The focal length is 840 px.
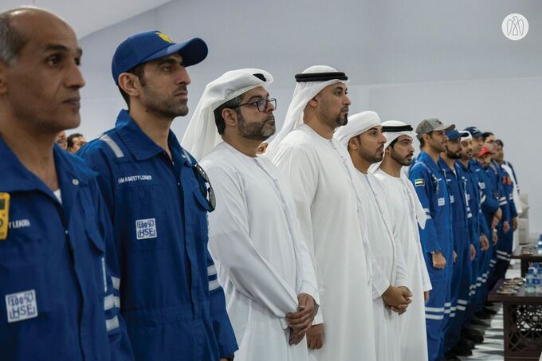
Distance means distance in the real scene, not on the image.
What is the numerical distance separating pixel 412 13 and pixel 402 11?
16cm

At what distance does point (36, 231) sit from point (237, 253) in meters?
1.41

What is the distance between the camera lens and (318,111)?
165 inches

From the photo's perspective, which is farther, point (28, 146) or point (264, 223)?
point (264, 223)

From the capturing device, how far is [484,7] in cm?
1362

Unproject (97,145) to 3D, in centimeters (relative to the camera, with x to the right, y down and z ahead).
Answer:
(-50, -10, 239)

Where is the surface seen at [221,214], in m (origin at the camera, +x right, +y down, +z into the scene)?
(-0.19, 0.13, 3.13)

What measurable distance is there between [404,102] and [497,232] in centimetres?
383

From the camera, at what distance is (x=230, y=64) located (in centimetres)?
1443

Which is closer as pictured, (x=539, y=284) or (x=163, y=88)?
(x=163, y=88)

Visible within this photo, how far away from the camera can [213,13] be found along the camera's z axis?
14.4 meters

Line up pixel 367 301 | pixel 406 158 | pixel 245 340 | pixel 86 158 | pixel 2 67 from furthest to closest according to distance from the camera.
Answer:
pixel 406 158 > pixel 367 301 > pixel 245 340 > pixel 86 158 > pixel 2 67

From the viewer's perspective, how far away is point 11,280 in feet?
5.64

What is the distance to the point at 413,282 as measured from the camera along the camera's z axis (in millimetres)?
5391

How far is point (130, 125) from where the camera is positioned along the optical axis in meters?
2.49

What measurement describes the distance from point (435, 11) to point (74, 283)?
12649 millimetres

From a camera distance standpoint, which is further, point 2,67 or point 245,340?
point 245,340

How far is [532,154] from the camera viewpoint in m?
13.7

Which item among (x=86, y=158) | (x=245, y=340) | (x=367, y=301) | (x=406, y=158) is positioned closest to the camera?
(x=86, y=158)

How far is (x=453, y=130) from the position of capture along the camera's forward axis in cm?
743

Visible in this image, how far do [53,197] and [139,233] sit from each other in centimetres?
54

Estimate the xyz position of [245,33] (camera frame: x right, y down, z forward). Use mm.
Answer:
(-432, -2526, 14391)

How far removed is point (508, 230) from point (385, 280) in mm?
6858
